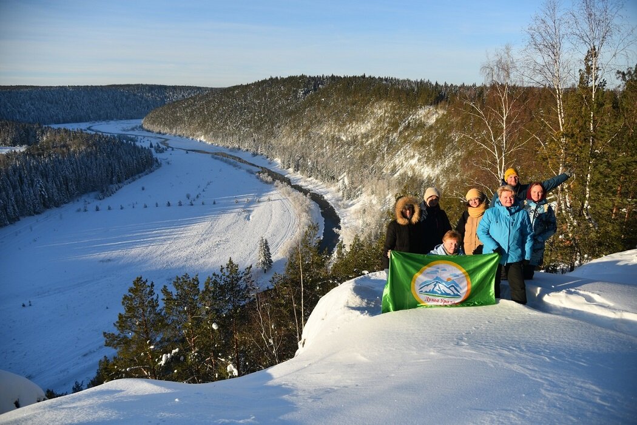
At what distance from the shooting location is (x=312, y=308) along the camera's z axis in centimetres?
1538

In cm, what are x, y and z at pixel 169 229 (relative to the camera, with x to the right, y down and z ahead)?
(-1818, 204, 4559)

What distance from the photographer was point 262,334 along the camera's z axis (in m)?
12.4

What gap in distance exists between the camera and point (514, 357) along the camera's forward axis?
12.8ft

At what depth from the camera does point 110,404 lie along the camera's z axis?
13.1 feet

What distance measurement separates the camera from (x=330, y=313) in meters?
6.79

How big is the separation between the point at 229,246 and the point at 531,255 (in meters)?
36.2

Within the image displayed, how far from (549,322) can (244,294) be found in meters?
15.8

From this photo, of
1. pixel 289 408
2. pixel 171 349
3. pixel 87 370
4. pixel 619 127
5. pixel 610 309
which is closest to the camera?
pixel 289 408

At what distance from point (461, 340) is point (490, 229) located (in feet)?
6.20

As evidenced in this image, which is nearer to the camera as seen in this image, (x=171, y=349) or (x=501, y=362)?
(x=501, y=362)

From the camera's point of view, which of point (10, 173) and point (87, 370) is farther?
point (10, 173)

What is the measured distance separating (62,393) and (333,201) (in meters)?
42.4

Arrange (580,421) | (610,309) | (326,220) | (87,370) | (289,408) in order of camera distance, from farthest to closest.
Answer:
1. (326,220)
2. (87,370)
3. (610,309)
4. (289,408)
5. (580,421)

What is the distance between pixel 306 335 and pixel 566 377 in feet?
16.3

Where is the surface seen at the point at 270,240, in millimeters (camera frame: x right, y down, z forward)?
(-5227, 3030, 41000)

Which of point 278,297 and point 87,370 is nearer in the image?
point 278,297

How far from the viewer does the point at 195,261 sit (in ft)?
118

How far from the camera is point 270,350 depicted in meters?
12.5

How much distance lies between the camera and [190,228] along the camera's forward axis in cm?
4569

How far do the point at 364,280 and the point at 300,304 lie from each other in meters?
8.38

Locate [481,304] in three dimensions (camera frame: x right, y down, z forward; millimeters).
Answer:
(2450, 1382, 5617)

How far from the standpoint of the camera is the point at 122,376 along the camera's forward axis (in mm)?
11188
